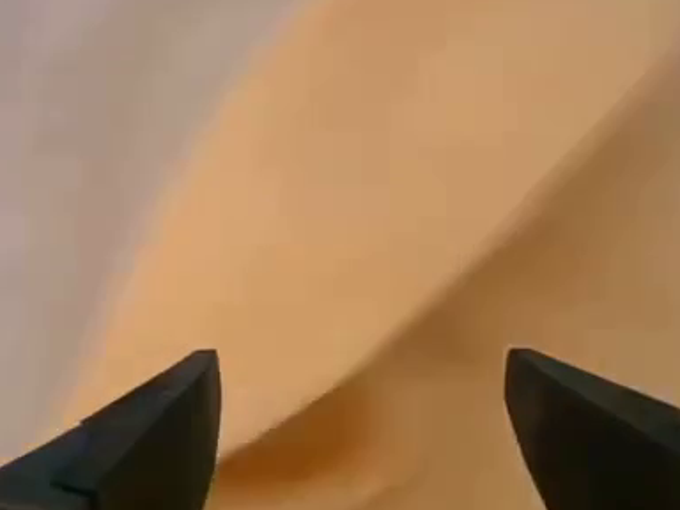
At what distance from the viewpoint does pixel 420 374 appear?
227mm

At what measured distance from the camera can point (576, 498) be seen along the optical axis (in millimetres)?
85

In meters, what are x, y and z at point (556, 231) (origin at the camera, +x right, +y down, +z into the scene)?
(0.090, -0.010, 0.244)

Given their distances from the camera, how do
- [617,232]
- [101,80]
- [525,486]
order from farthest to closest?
1. [101,80]
2. [617,232]
3. [525,486]

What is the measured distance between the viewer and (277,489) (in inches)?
8.43

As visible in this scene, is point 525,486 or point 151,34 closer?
point 525,486

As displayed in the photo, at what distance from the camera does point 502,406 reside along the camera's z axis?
0.720 feet

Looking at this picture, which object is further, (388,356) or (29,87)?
(29,87)

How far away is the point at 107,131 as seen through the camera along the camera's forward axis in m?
0.30

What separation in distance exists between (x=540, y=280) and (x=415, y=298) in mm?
52

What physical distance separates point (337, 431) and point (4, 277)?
18.2 centimetres

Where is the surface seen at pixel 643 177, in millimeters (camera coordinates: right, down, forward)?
(128, -32, 250)

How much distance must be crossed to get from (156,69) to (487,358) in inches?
8.86

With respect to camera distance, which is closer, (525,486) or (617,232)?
(525,486)

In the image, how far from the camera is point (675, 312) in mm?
229

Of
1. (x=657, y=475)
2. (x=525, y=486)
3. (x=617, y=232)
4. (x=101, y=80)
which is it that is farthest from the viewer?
(x=101, y=80)

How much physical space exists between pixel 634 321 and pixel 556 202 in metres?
0.06

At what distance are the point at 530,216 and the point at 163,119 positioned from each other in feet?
0.61

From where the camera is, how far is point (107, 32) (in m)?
0.32

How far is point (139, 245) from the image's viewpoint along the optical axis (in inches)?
10.61

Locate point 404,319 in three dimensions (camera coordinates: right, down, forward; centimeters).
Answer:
(2.6, 2.6, 23.2)

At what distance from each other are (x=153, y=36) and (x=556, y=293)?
0.25 meters

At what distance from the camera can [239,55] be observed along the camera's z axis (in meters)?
0.30
